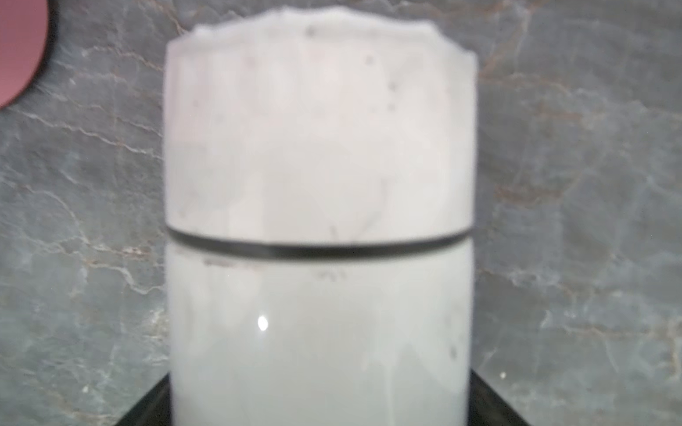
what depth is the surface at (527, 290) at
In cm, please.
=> 10.8
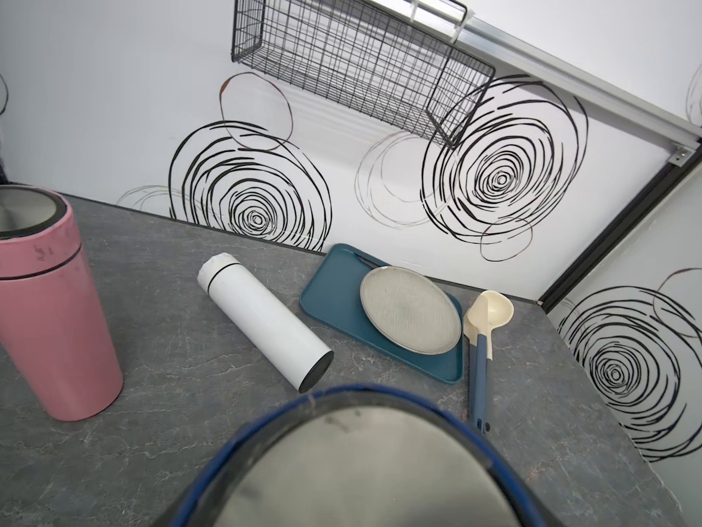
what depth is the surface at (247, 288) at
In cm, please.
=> 42.4
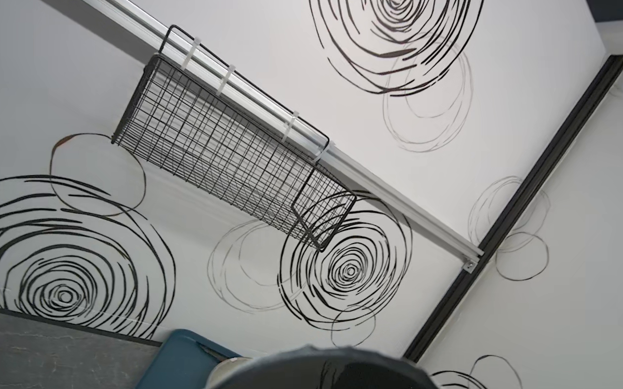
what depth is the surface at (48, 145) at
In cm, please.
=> 47.9
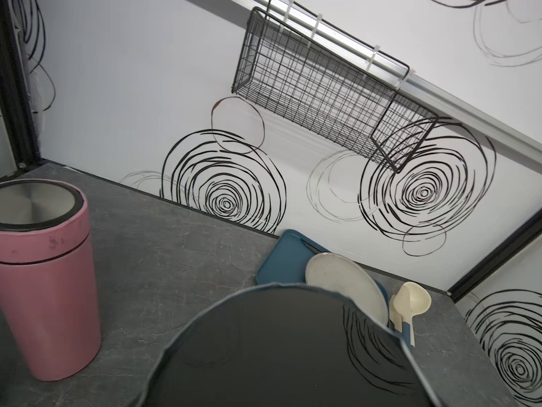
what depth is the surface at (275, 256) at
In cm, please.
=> 53.3
